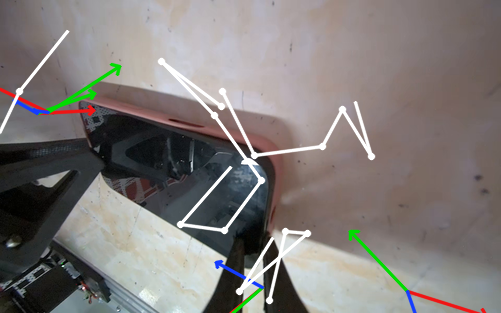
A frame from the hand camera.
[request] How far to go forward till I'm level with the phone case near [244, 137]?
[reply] 1.6 centimeters
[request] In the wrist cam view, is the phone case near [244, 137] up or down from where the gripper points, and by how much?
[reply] up 5.6 centimeters
